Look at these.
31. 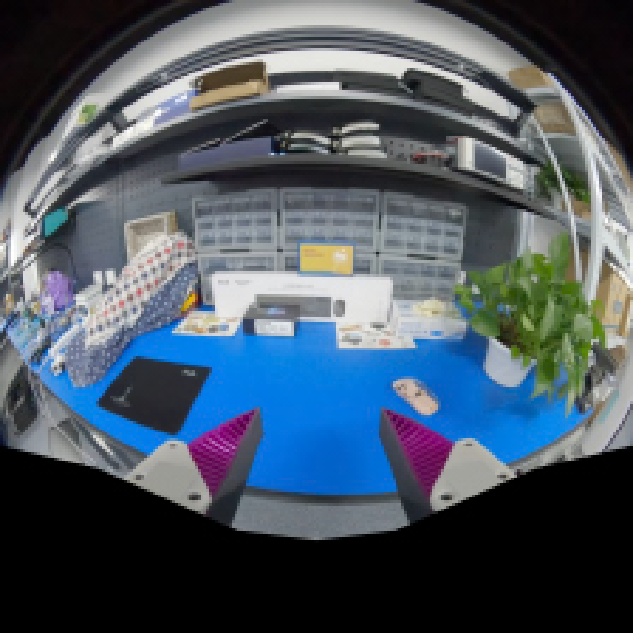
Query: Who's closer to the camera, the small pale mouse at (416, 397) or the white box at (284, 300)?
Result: the small pale mouse
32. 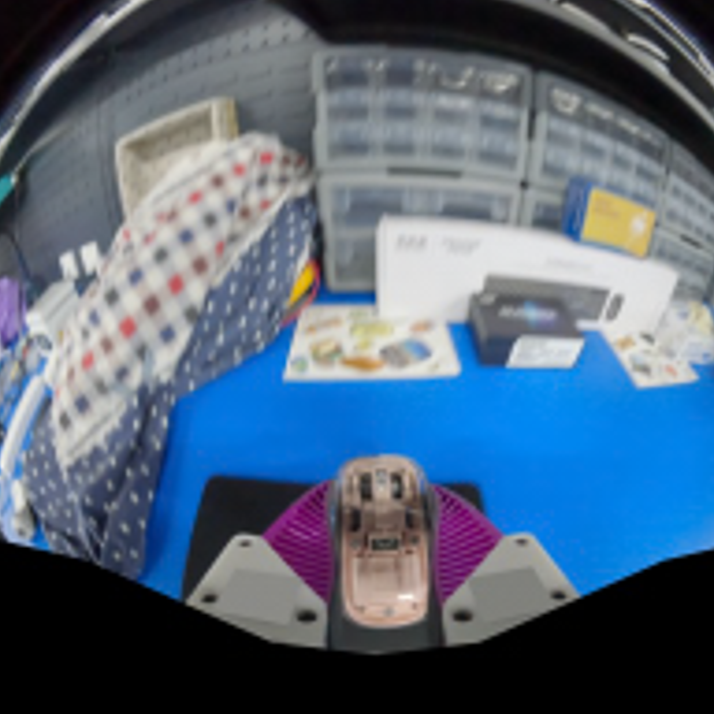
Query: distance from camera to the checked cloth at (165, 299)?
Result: 0.310 m
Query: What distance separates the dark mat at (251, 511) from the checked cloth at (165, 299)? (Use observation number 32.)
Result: 0.237 m
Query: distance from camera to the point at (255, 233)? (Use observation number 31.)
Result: 0.702 m
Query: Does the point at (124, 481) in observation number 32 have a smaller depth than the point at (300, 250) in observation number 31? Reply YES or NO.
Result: YES
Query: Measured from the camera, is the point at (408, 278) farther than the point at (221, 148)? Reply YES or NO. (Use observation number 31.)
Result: YES
